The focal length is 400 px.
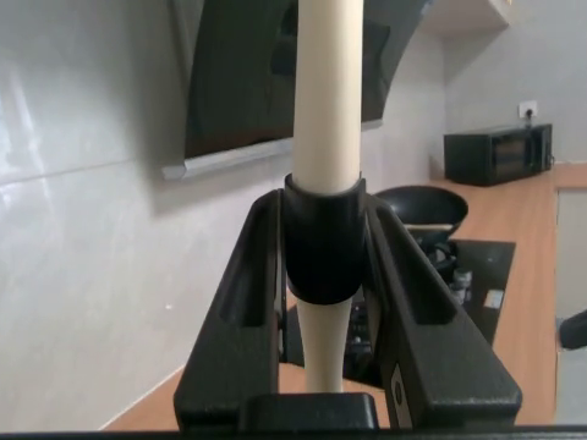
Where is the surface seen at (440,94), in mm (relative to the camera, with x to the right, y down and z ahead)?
(738, -628, 2001)

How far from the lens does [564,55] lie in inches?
67.50

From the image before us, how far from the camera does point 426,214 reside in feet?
3.741

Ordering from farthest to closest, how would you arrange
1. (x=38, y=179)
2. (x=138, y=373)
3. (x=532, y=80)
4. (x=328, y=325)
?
(x=532, y=80) → (x=138, y=373) → (x=38, y=179) → (x=328, y=325)

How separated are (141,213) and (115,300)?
13.9cm

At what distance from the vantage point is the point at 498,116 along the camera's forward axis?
192.4 cm

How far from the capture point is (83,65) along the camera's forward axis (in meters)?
0.547

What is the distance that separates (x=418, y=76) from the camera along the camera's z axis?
1716mm

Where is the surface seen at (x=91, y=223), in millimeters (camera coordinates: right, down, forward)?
(-288, 4, 563)

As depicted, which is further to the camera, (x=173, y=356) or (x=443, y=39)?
(x=443, y=39)

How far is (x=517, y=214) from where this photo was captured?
1.294 m

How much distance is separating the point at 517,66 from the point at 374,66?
121.1 centimetres

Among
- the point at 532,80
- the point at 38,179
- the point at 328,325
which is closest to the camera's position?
the point at 328,325

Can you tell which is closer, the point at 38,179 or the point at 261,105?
the point at 38,179

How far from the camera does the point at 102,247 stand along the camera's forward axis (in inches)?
22.78

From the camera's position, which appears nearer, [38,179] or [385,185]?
[38,179]

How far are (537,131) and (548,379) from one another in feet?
4.505

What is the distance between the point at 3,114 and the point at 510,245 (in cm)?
113.2

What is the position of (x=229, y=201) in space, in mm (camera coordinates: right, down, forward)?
(-130, -38, 805)

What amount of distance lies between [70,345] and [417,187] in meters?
0.958

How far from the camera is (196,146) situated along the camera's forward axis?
0.604m

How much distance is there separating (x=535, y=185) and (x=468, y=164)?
0.876 ft

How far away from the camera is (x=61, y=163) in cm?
52.5
